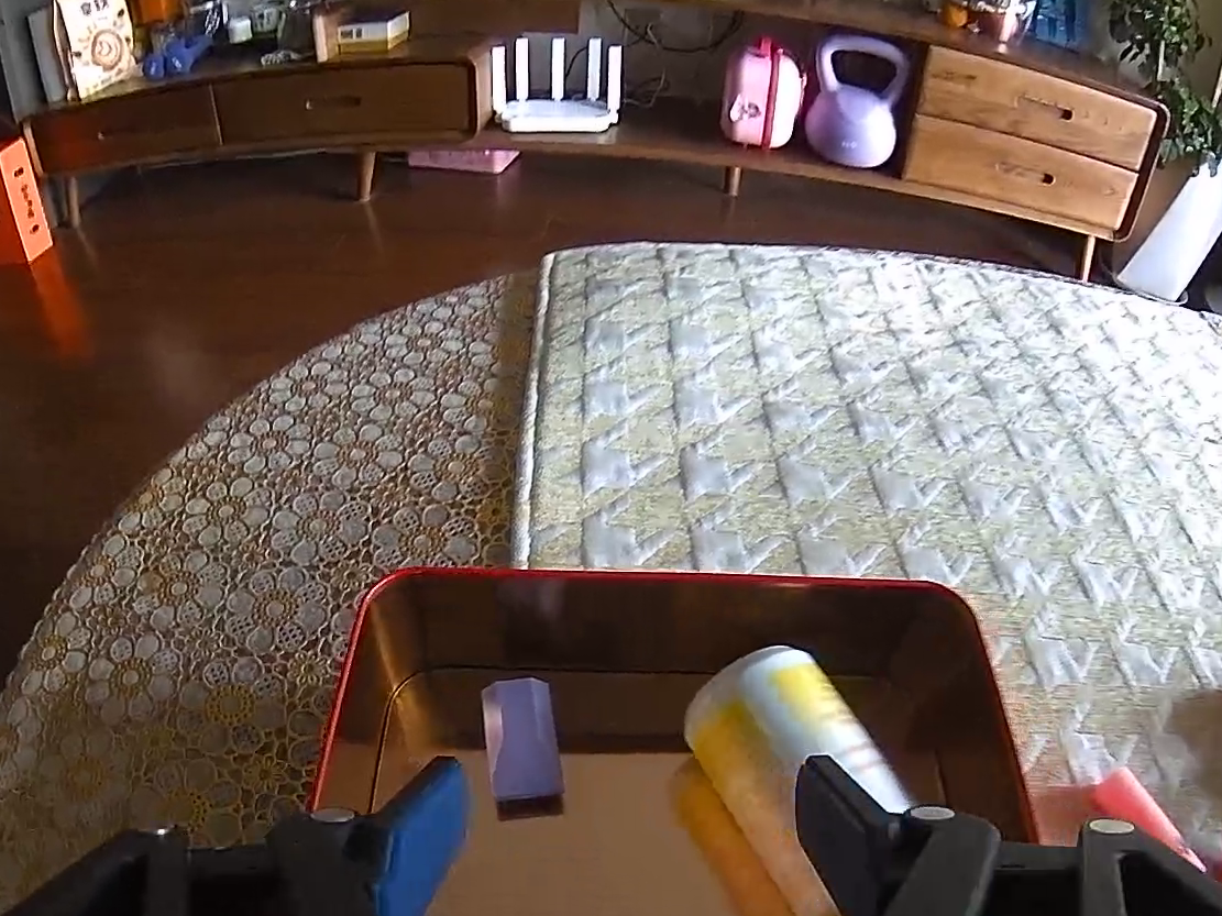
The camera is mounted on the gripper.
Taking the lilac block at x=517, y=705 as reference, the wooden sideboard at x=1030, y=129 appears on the right side in the photo.
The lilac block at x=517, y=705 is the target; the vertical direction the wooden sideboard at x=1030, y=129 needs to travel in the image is down.
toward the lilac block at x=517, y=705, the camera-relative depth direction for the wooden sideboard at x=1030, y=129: closer
